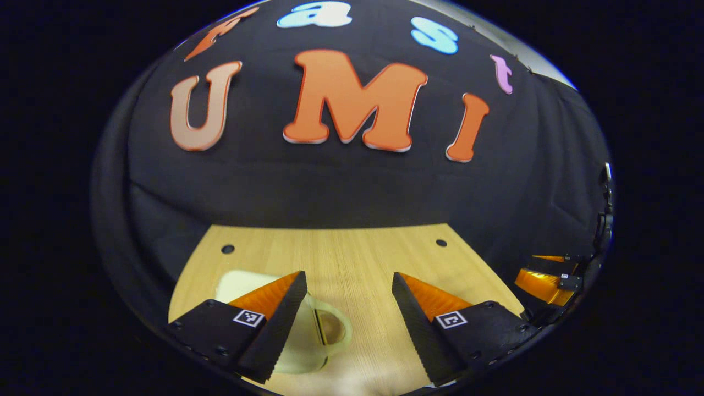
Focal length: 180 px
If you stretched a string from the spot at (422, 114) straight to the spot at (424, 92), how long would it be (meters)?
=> About 0.065 m
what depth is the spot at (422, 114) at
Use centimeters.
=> About 34.2 cm
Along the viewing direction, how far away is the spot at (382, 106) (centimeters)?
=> About 33.3 cm
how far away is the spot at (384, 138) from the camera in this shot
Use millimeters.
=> About 383 mm
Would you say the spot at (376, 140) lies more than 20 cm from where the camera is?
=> Yes
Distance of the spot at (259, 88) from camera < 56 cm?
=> Yes
